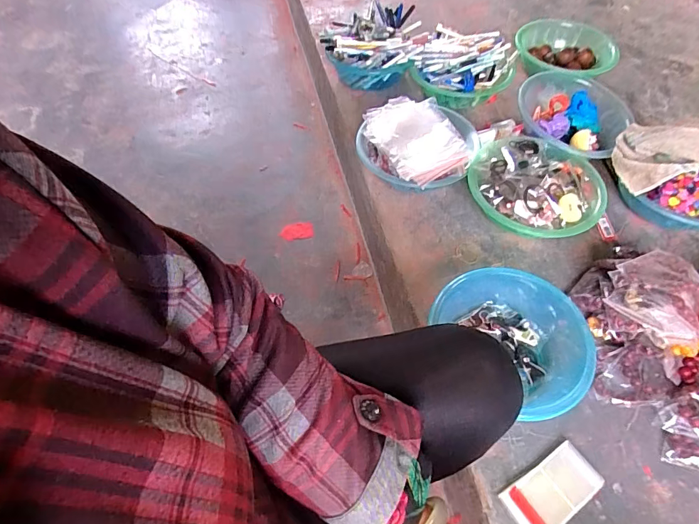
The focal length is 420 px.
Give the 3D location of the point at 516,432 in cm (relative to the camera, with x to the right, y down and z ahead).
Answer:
(23.7, 24.2, 59.2)

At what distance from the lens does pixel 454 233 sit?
30.78 inches

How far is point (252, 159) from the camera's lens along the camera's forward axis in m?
1.175

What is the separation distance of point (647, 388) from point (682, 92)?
805 millimetres

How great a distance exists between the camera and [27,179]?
0.166m

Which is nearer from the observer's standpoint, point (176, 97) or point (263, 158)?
point (263, 158)

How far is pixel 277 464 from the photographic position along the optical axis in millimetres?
310

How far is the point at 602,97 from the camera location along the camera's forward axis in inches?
34.27

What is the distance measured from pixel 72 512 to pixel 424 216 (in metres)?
0.722

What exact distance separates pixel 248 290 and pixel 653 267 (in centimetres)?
61.9

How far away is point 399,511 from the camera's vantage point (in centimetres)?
31.7

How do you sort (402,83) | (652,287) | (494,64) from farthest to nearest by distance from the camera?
(402,83), (494,64), (652,287)

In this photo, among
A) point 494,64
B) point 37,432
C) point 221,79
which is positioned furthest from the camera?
point 221,79

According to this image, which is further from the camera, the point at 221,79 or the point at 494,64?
the point at 221,79

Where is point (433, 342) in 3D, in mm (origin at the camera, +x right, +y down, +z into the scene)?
(83, 79, 414)

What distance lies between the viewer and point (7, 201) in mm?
156

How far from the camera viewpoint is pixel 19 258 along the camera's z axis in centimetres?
15.8

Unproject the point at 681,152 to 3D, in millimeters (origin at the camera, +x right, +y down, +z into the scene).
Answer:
(568, -187, 720)

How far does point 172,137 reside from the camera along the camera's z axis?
50.02 inches

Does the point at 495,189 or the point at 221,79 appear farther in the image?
the point at 221,79

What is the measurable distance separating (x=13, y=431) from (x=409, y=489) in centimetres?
27.5

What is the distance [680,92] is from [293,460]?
1.220 metres

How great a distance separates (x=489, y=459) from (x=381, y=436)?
319 millimetres
